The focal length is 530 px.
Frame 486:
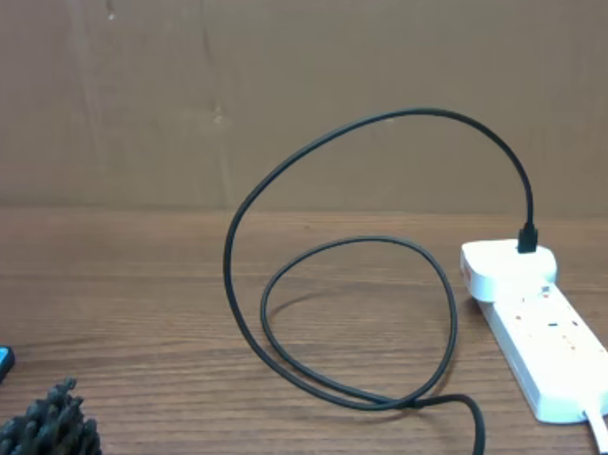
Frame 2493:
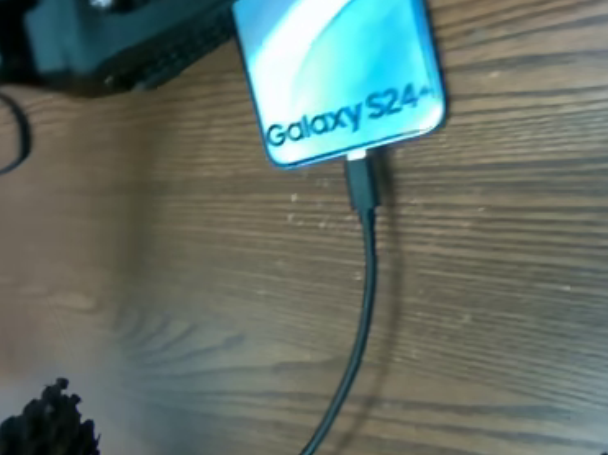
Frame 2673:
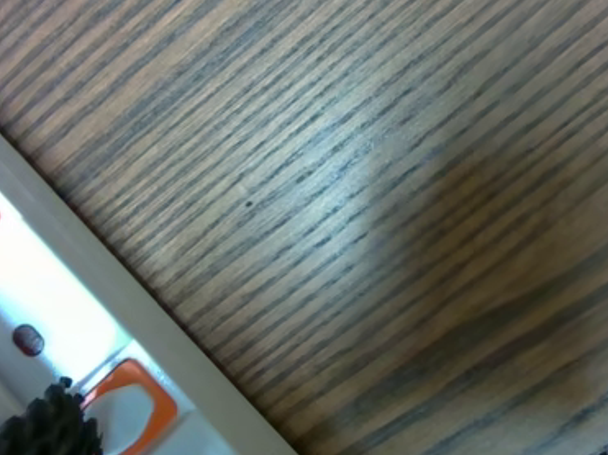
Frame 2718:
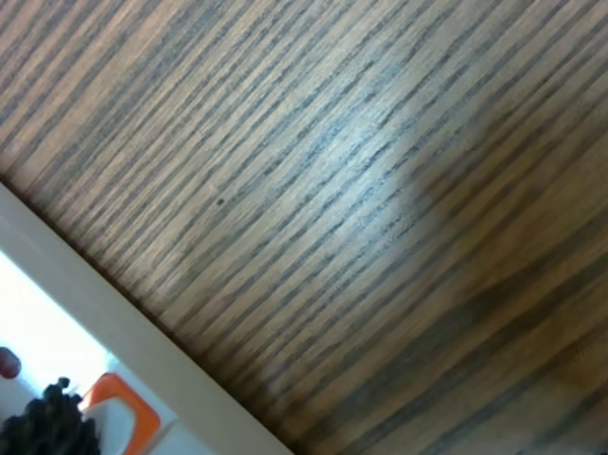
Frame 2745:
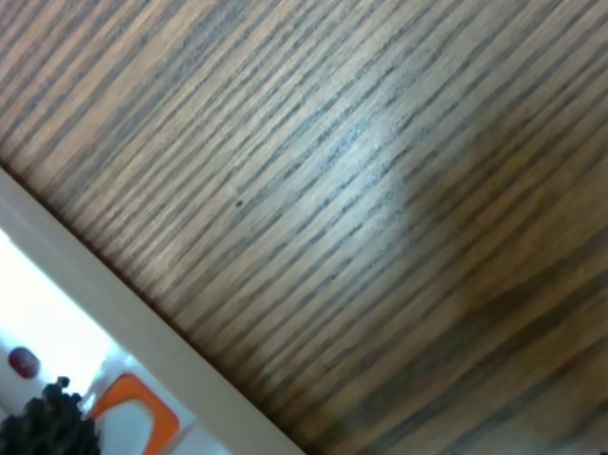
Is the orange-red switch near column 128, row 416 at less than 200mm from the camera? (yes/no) Yes
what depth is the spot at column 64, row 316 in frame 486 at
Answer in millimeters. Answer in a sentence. The spot at column 64, row 316 in frame 486 sits about 461mm away.
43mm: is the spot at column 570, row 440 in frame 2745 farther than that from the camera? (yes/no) Yes
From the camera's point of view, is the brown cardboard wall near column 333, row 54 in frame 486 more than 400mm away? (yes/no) Yes
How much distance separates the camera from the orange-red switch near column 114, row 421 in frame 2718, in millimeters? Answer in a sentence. The depth is 109mm.
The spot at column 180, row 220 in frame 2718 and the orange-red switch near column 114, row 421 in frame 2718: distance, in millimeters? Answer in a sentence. That's roughly 44mm.
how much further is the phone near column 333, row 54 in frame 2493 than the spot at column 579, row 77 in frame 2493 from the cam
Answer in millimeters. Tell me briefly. About 51mm further away.
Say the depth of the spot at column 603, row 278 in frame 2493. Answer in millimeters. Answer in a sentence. It's about 163mm away.
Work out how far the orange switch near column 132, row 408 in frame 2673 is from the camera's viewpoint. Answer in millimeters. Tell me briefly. Maybe 111mm.
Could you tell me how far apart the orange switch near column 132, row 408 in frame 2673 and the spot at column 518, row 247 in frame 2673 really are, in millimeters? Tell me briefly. Around 88mm.
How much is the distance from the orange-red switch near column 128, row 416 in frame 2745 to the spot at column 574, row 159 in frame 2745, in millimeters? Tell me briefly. Approximately 102mm.
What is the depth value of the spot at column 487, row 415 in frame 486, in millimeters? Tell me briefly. Somewhere near 329mm.
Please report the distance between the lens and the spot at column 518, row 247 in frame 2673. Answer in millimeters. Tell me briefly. 112mm.
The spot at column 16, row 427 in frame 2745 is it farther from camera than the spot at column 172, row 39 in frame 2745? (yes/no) No
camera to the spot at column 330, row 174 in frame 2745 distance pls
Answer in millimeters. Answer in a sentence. The spot at column 330, row 174 in frame 2745 sits about 115mm away.
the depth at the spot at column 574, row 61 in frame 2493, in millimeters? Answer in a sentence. It's 155mm away.
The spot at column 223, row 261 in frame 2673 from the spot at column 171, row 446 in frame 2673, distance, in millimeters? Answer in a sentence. My estimate is 42mm.
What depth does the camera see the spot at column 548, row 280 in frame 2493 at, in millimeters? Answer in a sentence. I'd estimate 176mm.
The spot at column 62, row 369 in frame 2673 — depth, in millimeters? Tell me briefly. 113mm, roughly.
